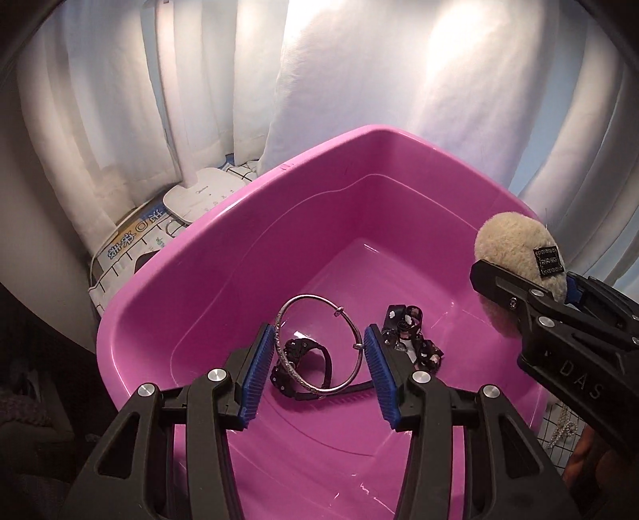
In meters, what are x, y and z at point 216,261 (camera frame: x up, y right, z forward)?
(0.005, -0.071, 0.159)

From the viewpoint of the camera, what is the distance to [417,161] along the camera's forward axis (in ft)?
0.85

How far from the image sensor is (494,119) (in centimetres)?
17.6

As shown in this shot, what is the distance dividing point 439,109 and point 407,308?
0.26 m

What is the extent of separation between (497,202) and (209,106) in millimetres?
511

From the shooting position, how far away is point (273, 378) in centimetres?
23.2

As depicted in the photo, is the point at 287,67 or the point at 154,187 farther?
the point at 154,187

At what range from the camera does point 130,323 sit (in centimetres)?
10.7

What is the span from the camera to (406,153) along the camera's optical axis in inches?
10.24

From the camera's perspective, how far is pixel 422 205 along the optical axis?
0.29 m

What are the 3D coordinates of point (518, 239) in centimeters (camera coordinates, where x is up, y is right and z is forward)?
(1.5, 10.7, 9.9)

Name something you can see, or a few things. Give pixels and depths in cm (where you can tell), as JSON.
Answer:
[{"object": "black patterned hair tie", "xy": [411, 332]}, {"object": "pink plastic tub", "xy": [224, 248], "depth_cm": 16.0}, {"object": "black watch", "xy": [304, 360]}, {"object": "printed sheet", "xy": [128, 244], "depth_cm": 35.0}, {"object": "silver bangle", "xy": [316, 312]}]

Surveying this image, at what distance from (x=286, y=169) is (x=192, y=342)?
153 millimetres

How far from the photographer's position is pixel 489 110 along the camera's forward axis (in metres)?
0.17

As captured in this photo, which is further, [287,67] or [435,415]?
[287,67]

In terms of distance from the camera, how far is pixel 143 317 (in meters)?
0.12

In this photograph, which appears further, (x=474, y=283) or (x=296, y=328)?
(x=296, y=328)

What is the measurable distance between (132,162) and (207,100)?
0.609ft
